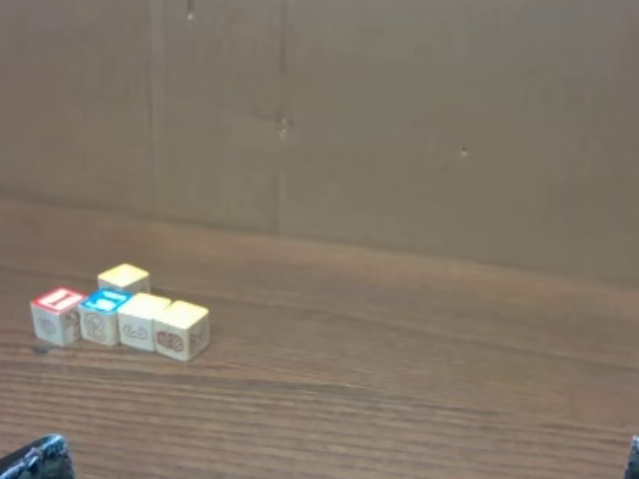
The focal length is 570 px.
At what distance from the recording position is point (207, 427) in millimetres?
362

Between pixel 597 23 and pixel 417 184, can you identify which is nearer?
pixel 597 23

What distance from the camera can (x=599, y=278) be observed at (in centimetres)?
59.4

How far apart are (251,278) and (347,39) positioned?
0.25 metres

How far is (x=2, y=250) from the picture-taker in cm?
57.5

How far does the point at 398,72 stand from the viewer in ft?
1.84

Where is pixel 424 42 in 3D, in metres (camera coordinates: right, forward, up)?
(0.101, 0.546, 0.189)

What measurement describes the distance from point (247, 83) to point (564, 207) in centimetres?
35.2

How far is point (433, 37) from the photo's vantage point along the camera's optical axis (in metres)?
0.54

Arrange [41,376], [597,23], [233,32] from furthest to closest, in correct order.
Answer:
[233,32] > [597,23] > [41,376]

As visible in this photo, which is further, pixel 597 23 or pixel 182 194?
pixel 182 194

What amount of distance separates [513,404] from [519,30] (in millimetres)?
341

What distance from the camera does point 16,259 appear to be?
557 mm

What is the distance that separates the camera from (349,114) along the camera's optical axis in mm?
587

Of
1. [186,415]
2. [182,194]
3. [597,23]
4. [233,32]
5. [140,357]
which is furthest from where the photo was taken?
[182,194]

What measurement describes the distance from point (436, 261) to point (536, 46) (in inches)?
9.24

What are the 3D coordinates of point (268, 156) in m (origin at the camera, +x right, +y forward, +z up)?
(-0.054, 0.623, 0.090)

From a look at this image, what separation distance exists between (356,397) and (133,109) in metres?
0.42

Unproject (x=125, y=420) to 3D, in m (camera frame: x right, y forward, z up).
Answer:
(-0.124, 0.364, -0.116)

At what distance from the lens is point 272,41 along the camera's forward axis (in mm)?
578

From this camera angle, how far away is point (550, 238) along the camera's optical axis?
589 millimetres

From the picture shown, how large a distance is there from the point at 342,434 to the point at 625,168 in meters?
0.40
